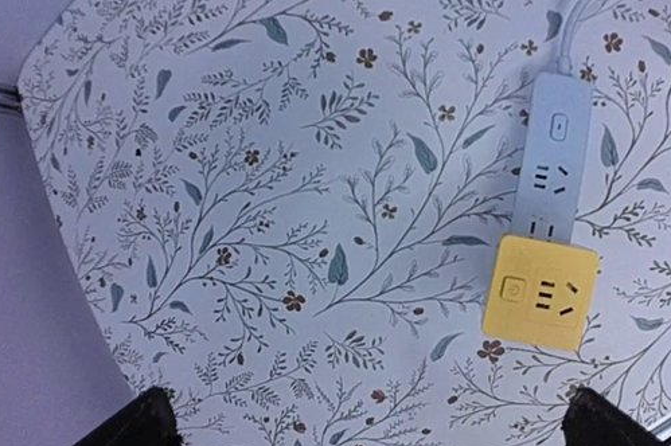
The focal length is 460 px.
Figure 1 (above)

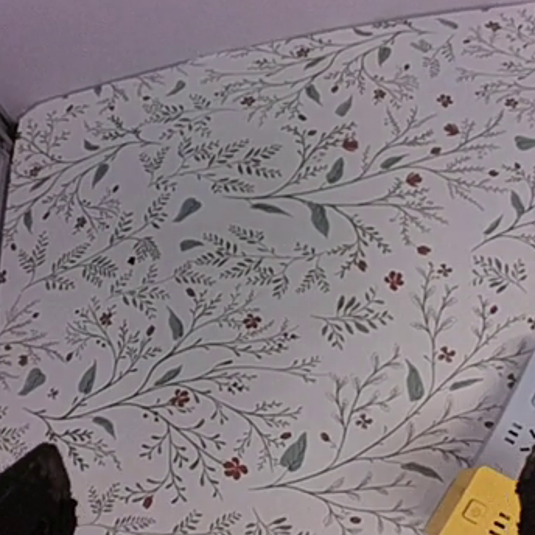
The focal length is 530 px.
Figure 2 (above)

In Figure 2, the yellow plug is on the right.
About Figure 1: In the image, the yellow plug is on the right.
